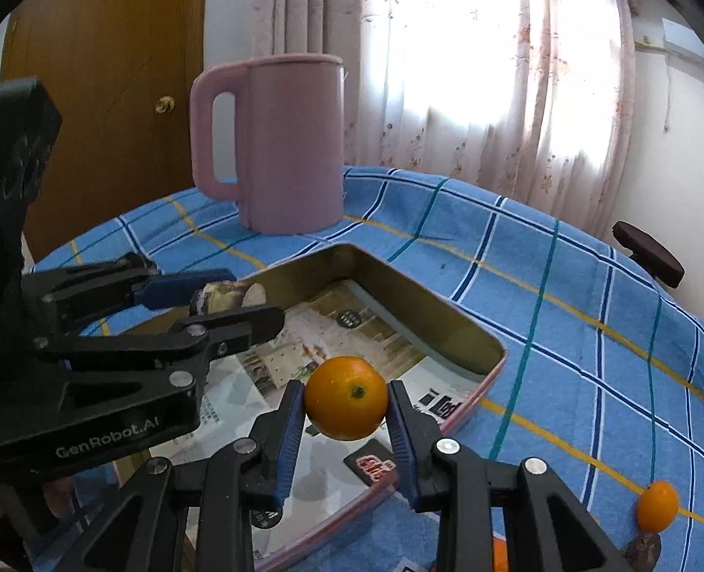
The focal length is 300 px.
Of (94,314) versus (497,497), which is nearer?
(497,497)

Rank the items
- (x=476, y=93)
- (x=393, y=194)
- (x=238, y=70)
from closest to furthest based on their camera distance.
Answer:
(x=238, y=70) → (x=393, y=194) → (x=476, y=93)

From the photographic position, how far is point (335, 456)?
13.9 cm

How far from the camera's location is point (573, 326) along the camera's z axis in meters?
0.231

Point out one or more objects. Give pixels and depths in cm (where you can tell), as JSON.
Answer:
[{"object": "chunk", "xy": [227, 299], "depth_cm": 13.1}, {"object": "pink jug", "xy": [286, 142], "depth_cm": 29.3}, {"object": "small orange fruit", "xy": [657, 506]}]

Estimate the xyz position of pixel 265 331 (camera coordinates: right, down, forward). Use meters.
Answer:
(-0.038, 0.020, 0.128)

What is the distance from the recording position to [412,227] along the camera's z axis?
0.352 meters

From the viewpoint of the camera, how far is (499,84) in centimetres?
93.0

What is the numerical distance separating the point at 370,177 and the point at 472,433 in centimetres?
35.8

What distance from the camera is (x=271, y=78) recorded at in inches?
9.76

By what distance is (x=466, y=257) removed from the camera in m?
0.306

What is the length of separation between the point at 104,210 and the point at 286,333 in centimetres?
96.2

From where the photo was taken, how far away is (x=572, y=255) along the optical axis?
264 millimetres

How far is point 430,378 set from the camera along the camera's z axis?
18.3 centimetres

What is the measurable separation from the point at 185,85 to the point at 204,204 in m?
0.696

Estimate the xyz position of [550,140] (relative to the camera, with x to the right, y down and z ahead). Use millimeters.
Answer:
(1005, -762, 1141)

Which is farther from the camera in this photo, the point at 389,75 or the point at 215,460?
the point at 389,75

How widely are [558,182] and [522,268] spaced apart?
1524 millimetres
